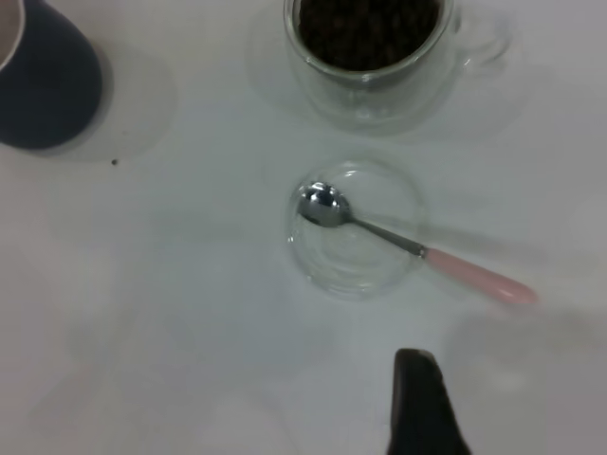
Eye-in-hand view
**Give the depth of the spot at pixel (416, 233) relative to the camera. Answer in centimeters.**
about 35.4 centimeters

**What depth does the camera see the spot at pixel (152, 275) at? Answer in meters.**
about 0.379 meters

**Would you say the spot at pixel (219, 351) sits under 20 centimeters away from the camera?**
no

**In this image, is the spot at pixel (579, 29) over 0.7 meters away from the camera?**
no

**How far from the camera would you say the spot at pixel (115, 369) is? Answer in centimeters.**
about 37.2 centimeters

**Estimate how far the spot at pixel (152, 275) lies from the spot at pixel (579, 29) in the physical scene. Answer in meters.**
about 0.311 meters

